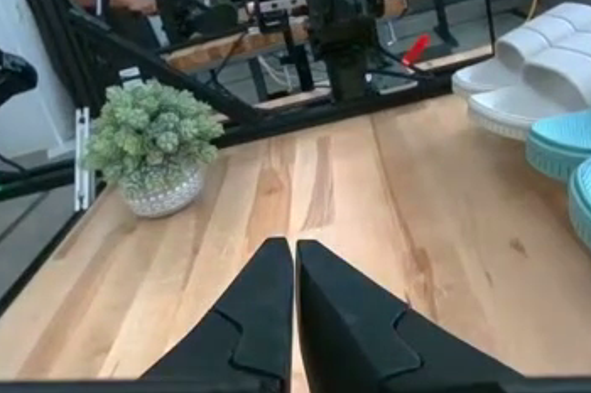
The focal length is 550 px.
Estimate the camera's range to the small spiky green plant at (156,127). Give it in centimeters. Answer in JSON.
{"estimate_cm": 56.1}
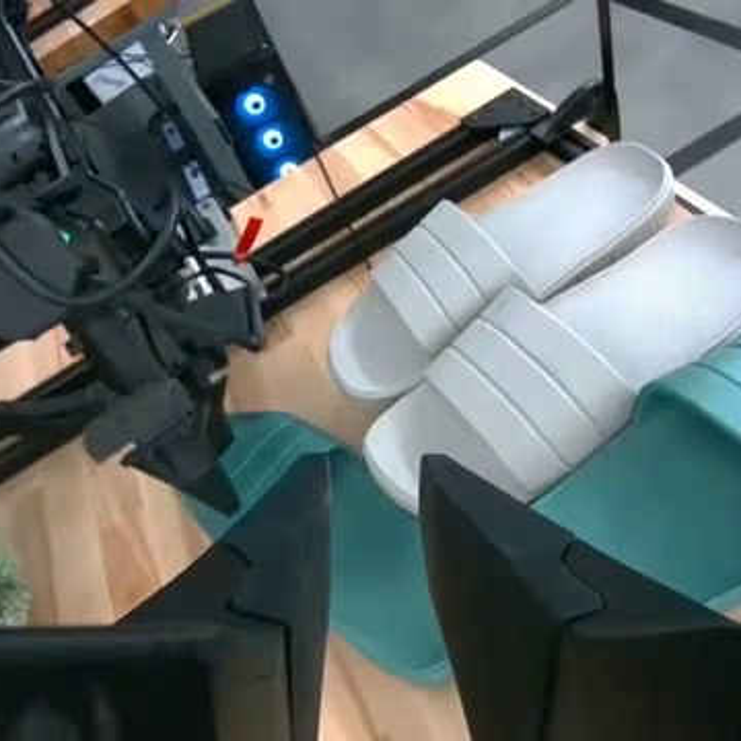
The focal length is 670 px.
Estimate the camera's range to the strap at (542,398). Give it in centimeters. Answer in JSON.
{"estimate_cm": 34.2}
